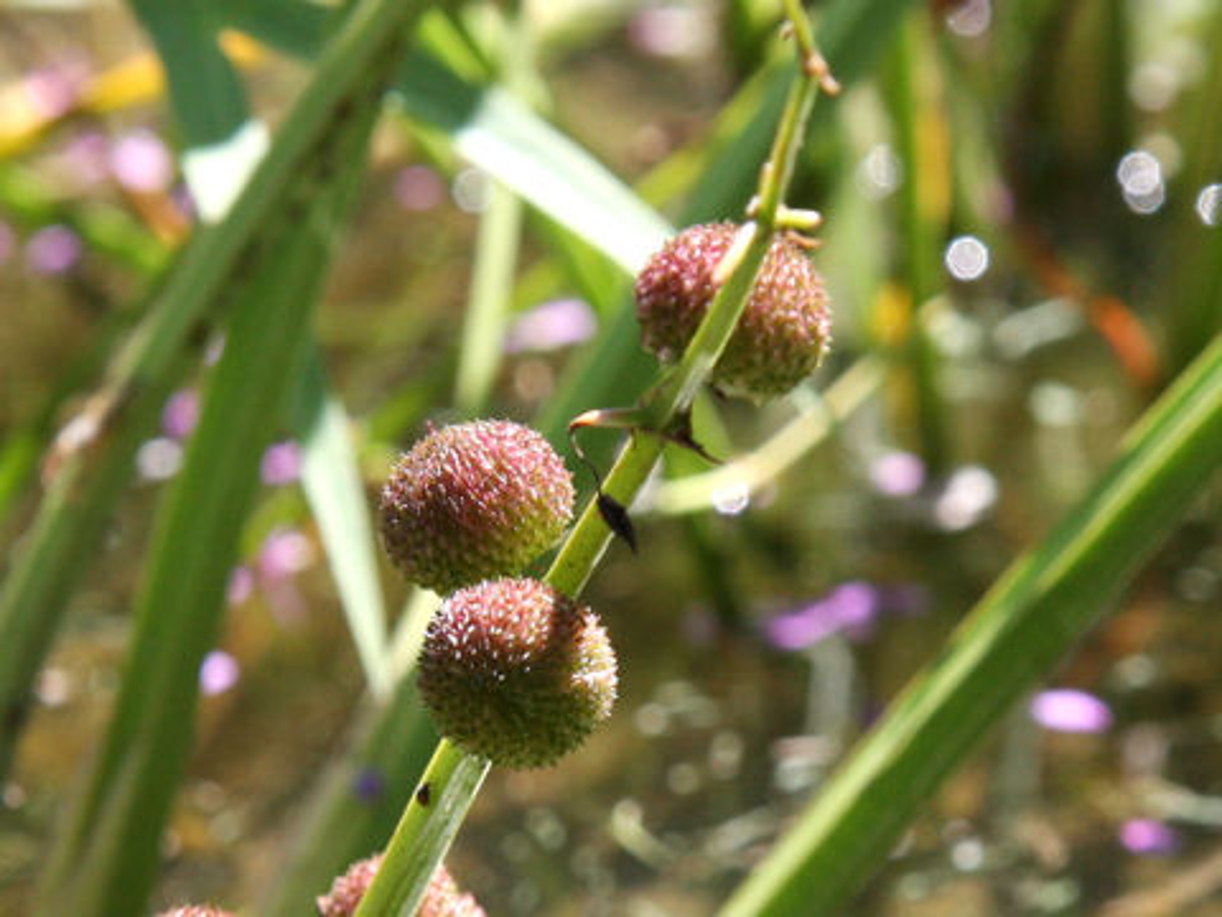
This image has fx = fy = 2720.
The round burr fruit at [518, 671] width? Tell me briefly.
1.4 cm
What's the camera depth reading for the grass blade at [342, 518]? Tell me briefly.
I'd estimate 31.1 cm.
